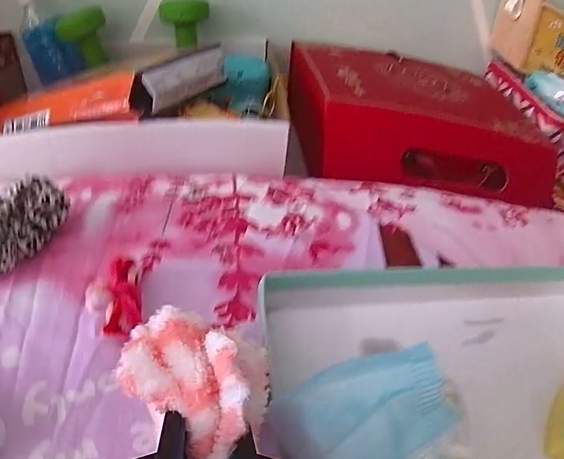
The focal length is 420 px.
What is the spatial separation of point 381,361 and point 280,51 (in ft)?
1.910

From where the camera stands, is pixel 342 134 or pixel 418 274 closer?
pixel 418 274

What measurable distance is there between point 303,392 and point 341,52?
1.761ft

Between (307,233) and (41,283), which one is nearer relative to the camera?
(41,283)

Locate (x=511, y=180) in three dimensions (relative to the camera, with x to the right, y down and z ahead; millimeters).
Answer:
(296, -75, 480)

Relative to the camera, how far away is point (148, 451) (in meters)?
0.181

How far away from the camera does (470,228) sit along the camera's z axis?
355 mm

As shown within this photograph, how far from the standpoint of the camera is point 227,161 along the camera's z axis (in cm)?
38.9

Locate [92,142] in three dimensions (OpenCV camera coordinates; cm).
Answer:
(-17.3, -8.9, 36.2)

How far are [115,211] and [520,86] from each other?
61.0 centimetres

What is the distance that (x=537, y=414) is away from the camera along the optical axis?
21.9 cm

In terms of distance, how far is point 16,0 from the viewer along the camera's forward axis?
50.7 centimetres

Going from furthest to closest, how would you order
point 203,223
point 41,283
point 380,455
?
point 203,223, point 41,283, point 380,455

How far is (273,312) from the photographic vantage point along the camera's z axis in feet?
0.850

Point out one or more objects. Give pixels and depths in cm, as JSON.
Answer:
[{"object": "blue face mask", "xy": [370, 406], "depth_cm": 15.5}, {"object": "fluffy pink-and-white cloth", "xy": [187, 358], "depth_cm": 11.2}]

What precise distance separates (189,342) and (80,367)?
0.461 feet

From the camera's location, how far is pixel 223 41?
24.27 inches

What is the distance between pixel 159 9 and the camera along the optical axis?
53.4 cm
